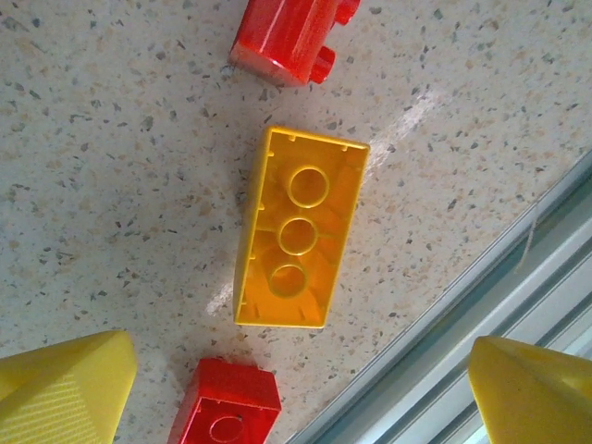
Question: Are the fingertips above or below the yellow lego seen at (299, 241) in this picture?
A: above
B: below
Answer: B

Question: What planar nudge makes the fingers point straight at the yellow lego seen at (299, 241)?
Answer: Left: 0.1 centimetres, then up: 1.5 centimetres

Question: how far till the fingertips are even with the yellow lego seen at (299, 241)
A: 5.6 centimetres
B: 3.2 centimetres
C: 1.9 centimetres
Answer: B

